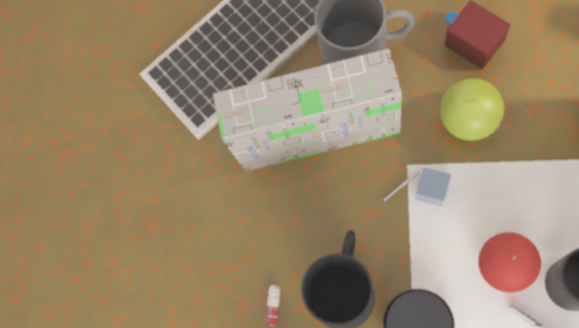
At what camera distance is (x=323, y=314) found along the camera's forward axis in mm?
972

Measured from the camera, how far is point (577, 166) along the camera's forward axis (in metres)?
0.983

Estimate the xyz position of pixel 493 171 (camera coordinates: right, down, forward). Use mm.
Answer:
(262, 10, 995)

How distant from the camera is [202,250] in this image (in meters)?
1.017

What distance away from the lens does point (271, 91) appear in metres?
0.897

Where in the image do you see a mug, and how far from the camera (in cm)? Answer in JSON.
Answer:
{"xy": [355, 23], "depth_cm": 106.8}

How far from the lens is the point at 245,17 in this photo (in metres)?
1.079

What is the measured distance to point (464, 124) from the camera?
3.130ft

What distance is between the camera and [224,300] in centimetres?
99.6

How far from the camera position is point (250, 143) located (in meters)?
0.929

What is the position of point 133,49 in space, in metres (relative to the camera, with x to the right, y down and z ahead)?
(-0.225, -0.165, 1.106)

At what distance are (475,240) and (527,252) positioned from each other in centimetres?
8.5

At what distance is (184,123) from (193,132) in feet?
0.061

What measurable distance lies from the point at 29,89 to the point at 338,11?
1.512 feet
